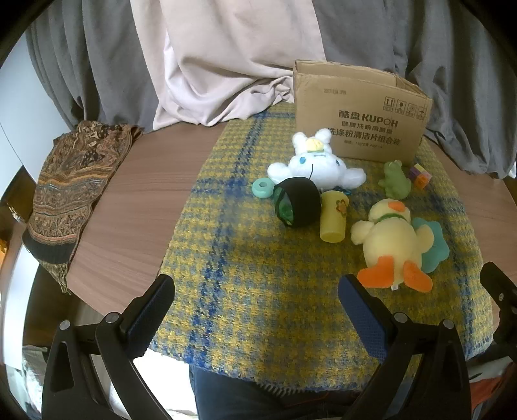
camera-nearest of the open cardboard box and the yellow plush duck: the yellow plush duck
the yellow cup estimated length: 6.5 cm
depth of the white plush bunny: 25.0 cm
